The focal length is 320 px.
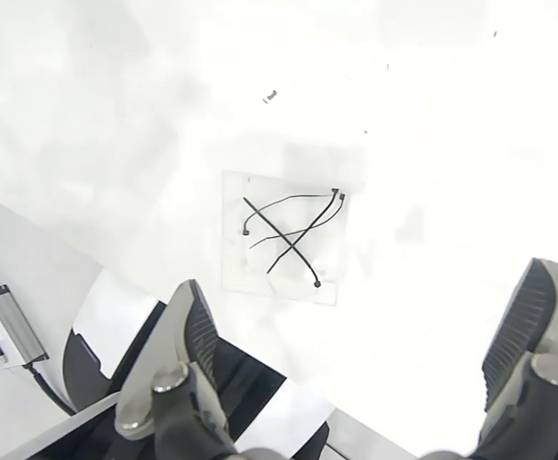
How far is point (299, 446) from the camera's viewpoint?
72.9 cm

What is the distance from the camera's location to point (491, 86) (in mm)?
216

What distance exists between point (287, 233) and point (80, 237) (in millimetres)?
189

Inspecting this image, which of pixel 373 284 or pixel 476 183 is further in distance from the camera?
pixel 373 284

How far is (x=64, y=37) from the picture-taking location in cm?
30.1

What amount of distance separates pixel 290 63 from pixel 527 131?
18.8 cm

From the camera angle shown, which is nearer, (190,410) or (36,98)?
(190,410)

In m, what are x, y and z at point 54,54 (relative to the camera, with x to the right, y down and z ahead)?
(-0.163, -0.131, 0.306)

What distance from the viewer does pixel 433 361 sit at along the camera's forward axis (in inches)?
10.54

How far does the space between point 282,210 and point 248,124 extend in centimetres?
7.2

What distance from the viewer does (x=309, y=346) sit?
30.0 cm

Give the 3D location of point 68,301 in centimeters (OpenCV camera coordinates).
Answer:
(-67.6, 25.2, 124.7)

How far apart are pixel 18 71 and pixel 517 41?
380mm

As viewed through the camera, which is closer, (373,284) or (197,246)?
(373,284)

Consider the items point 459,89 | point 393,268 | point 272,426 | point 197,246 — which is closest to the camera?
point 459,89

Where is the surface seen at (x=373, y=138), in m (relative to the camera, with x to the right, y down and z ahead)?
(0.076, -0.071, 0.248)

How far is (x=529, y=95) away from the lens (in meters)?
0.208

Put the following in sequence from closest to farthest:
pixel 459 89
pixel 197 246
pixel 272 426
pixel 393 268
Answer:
pixel 459 89
pixel 393 268
pixel 197 246
pixel 272 426

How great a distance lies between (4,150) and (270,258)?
0.237m

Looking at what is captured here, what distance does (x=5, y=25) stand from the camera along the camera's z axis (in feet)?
1.023

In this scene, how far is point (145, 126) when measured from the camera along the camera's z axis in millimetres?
299

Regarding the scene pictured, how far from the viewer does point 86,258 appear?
3.863 feet

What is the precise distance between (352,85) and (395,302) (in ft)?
0.597
